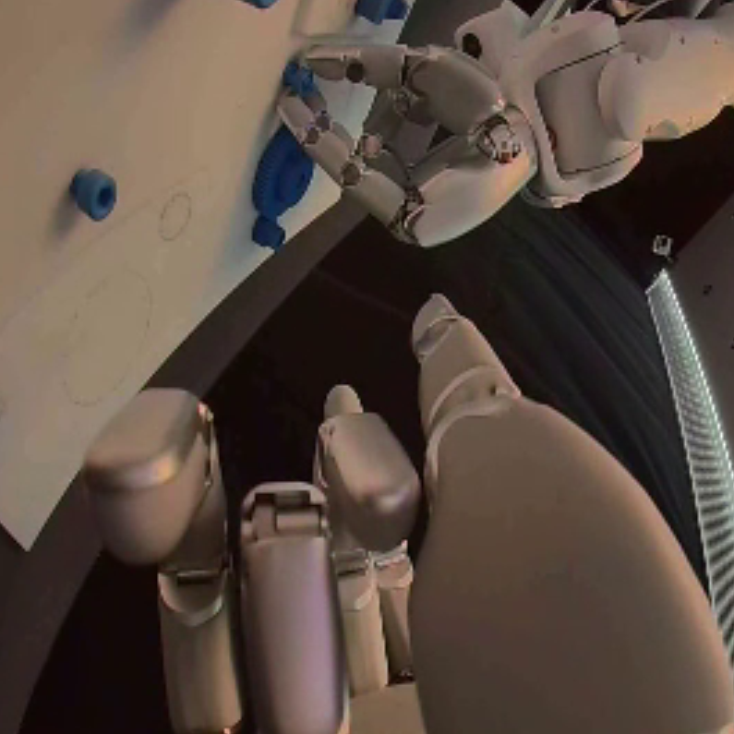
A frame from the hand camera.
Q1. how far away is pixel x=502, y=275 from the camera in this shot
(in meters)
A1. Roughly 1.331 meters from the viewpoint.

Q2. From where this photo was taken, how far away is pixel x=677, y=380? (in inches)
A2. Approximately 70.4 inches.

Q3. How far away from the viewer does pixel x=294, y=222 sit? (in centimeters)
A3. 35.7 centimeters from the camera.

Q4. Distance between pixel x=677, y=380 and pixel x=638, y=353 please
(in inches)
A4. Just about 16.2 inches.

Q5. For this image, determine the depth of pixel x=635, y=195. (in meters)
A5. Close to 2.448 meters.

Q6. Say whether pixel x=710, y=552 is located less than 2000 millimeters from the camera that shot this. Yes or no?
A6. yes

